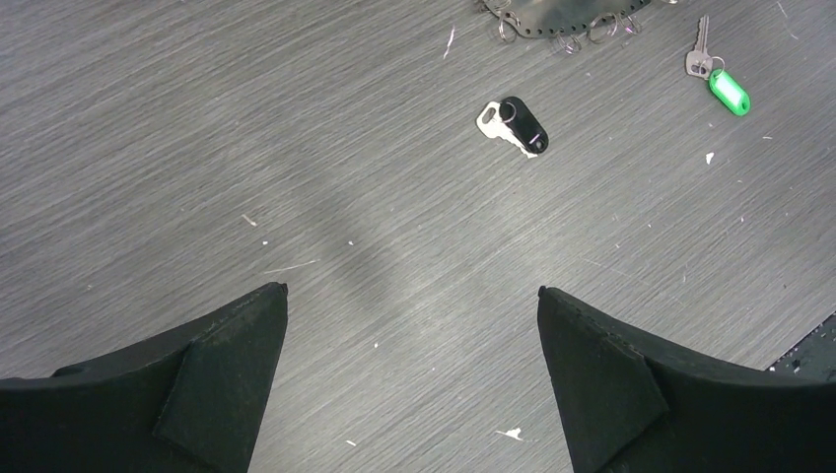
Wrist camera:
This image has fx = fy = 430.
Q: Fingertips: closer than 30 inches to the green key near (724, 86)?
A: yes
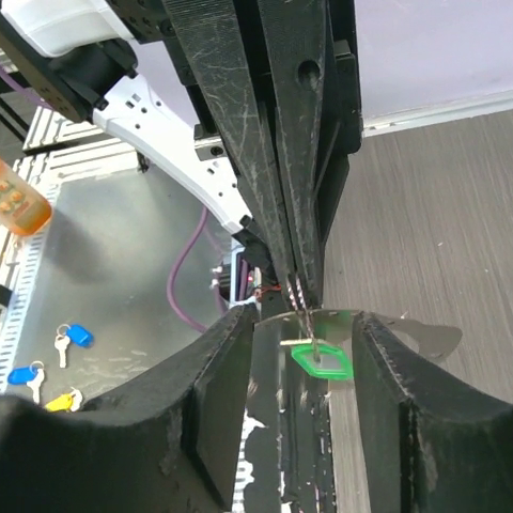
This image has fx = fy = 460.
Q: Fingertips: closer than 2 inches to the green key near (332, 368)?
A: yes
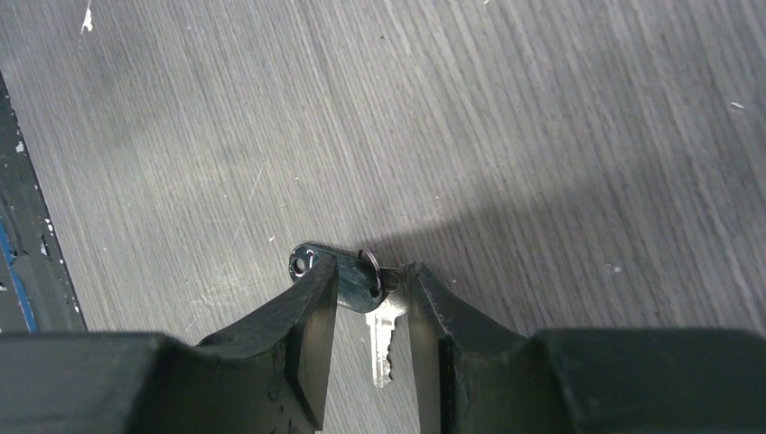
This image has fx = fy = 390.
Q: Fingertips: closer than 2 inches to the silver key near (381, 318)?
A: yes
